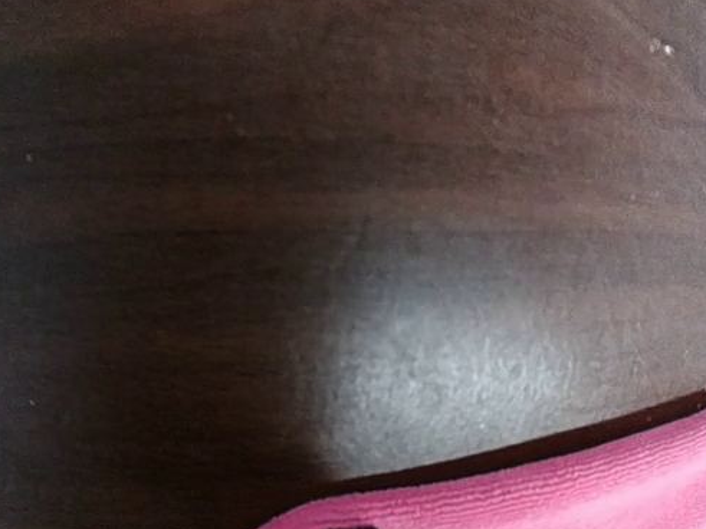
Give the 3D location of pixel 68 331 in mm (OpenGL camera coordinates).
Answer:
(-45, -10, -67)

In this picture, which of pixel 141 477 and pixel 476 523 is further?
pixel 476 523

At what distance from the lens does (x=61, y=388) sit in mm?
68

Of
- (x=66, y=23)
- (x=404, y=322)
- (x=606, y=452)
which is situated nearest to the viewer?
(x=66, y=23)

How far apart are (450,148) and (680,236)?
0.067 m

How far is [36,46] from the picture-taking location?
56 mm

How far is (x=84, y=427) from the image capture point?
0.232 ft

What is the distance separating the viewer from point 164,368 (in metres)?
0.073

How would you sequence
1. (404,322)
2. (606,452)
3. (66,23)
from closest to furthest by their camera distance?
(66,23) < (404,322) < (606,452)

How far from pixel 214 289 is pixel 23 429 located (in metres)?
0.044

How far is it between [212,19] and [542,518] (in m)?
0.126

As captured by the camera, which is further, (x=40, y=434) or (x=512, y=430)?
(x=512, y=430)

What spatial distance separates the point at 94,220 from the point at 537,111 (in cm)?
7.5

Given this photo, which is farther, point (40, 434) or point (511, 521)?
point (511, 521)

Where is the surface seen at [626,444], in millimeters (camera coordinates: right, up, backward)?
(73, -47, -109)

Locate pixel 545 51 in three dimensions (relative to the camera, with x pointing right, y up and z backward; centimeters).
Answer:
(3.5, 3.9, -7.7)

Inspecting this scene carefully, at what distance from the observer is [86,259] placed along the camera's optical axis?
0.214 ft

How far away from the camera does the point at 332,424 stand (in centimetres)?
8.3

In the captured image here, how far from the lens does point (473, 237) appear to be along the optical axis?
8.2cm

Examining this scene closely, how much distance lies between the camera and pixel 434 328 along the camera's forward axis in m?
0.084

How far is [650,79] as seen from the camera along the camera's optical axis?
8.5 cm

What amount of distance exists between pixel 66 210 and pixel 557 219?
8.4cm

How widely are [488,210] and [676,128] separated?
5.5 cm
